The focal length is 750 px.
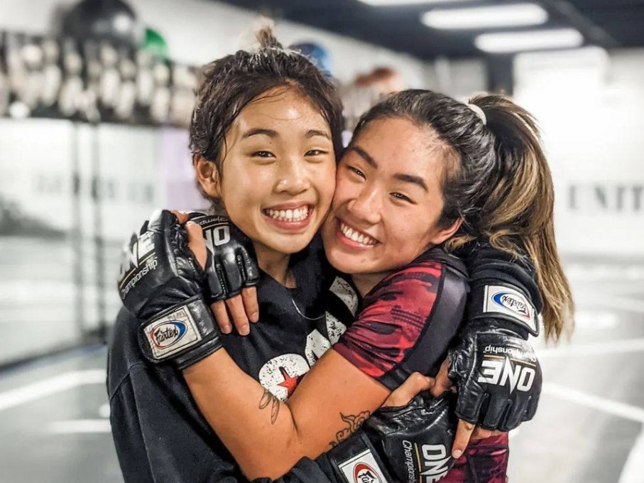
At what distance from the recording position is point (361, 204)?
4.49 ft

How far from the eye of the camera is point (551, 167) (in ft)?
5.32

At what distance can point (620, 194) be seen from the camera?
1435 cm

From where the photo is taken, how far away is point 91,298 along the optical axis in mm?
8529

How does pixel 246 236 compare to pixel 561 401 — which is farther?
pixel 561 401

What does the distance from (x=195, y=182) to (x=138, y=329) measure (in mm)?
335

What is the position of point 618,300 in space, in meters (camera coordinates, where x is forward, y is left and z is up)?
(8.84, -3.50, -0.69)

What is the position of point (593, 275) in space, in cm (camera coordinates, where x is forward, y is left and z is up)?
(1084, -392, -50)

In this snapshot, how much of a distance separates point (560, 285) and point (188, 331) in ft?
2.61

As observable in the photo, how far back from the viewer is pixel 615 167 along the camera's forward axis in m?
14.4

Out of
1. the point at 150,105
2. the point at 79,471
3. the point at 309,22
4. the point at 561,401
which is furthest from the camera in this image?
the point at 309,22

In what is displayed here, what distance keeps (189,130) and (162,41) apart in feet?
20.0

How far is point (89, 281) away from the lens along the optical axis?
9.48 metres

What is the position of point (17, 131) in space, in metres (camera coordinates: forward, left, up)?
(8.54, 3.44, 1.25)

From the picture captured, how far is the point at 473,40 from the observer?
13.2 meters

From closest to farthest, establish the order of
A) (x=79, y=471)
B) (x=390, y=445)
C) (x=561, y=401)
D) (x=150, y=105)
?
1. (x=390, y=445)
2. (x=79, y=471)
3. (x=561, y=401)
4. (x=150, y=105)

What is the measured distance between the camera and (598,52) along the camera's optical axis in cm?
1422

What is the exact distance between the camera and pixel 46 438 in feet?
14.1

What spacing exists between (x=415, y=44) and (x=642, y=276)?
598 centimetres

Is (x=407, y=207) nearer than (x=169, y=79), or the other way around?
(x=407, y=207)

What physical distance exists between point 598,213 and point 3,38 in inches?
470

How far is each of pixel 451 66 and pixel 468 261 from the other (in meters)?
15.8

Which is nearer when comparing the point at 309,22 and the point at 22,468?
the point at 22,468
